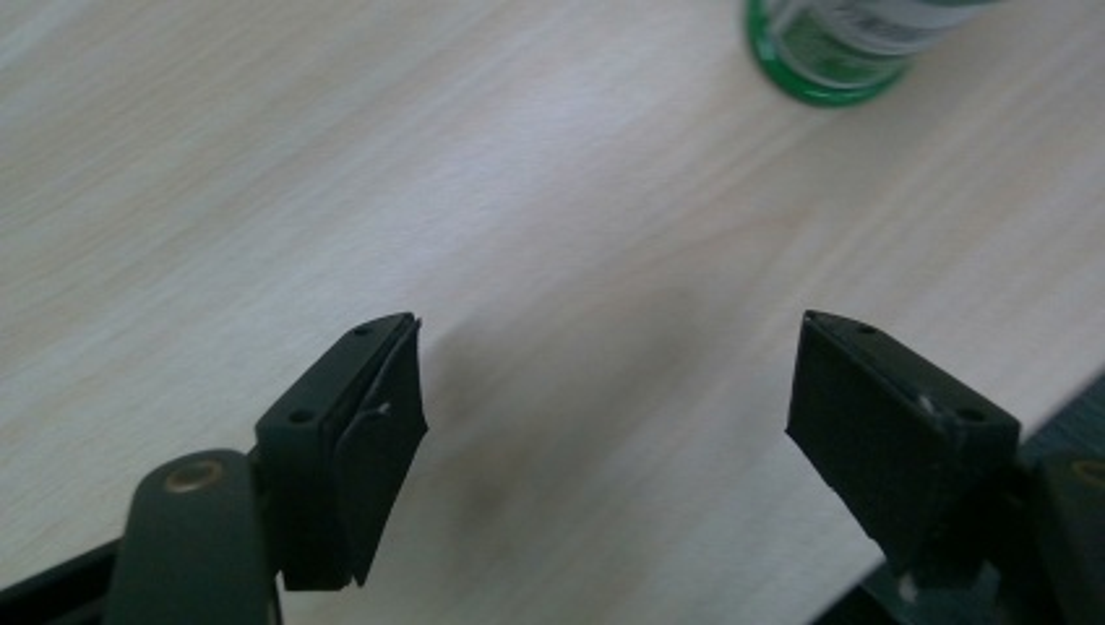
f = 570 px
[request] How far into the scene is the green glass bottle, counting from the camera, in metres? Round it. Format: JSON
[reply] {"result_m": 0.11}
